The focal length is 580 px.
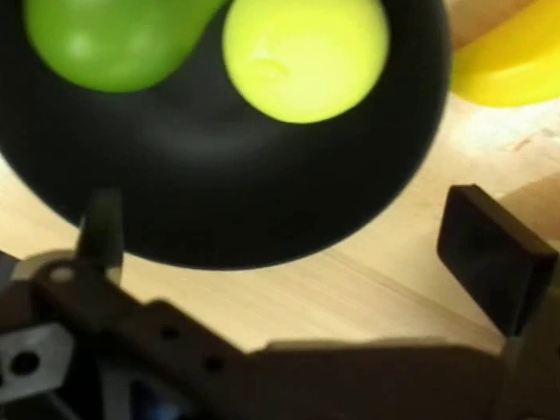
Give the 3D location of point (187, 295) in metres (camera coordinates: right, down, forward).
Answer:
(-0.059, 0.054, 0.363)

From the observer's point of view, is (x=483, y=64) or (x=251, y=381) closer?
(x=251, y=381)

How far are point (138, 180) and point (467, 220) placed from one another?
0.17 metres

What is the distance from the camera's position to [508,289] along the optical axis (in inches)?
5.49

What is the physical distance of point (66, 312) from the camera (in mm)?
98

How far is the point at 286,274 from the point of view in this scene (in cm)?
34.8

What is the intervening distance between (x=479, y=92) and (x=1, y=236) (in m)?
0.27

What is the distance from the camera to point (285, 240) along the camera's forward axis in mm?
249

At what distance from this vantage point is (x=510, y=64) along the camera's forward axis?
0.760ft

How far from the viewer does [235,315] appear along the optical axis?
37.4 cm

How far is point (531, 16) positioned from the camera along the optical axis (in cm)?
23.1

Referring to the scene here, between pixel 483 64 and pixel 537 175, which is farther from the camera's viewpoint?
pixel 537 175

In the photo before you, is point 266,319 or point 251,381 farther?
point 266,319

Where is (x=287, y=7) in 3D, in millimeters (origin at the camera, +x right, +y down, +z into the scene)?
(2, -67, 194)

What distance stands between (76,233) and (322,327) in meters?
0.16

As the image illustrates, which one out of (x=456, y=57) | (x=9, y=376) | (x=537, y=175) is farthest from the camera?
(x=537, y=175)

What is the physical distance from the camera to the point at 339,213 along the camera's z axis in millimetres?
243

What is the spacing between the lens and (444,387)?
0.09m

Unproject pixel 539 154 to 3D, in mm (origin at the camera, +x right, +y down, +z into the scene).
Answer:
(119, -26, 290)

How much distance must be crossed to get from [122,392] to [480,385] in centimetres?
5.4

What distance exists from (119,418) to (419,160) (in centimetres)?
14.7

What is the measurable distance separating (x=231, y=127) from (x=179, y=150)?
29 mm

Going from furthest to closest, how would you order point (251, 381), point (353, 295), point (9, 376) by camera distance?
point (353, 295)
point (9, 376)
point (251, 381)
